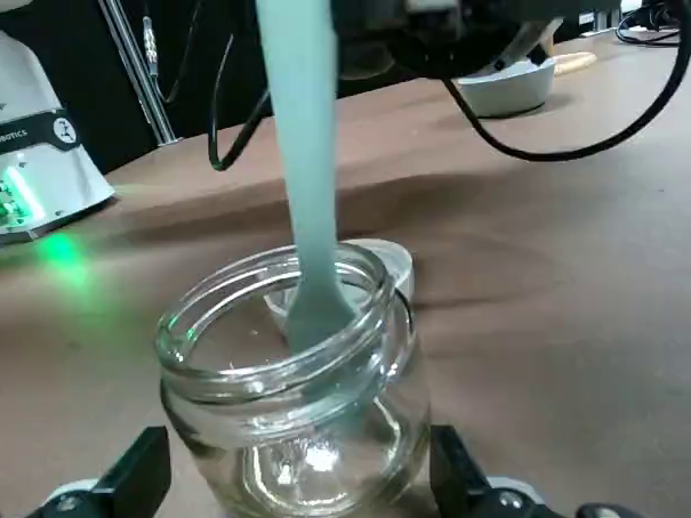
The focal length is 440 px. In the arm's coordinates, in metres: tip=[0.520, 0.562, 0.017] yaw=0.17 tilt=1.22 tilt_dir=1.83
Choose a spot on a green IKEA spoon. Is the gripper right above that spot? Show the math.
Green IKEA spoon: at (305, 171)
Going straight down, the gripper lands at: (316, 466)
Gap right in the picture: about 0.024 m (as if seen from straight overhead; perspective puts the point's pixel left of the landing spot)
Gap up in the picture: about 0.015 m
Picture right, in the arm's axes = (cos(yaw), sin(yaw)) = (cos(0.17), sin(0.17)) = (0.986, 0.169)
Picture up, in the arm's axes = (-sin(yaw), cos(yaw)) = (-0.169, 0.986)
Move = gap right * picture right + gap up * picture up = 0.024 * (0.986, 0.169) + 0.015 * (-0.169, 0.986) = (0.021, 0.019) m
Goal = tip + move = (0.520, 0.562) + (0.021, 0.019) = (0.541, 0.581) m
Length of the move = sqrt(0.021^2 + 0.019^2) = 0.028 m
Lined up (within 0.02 m)? 0.028 >= 0.02, so no
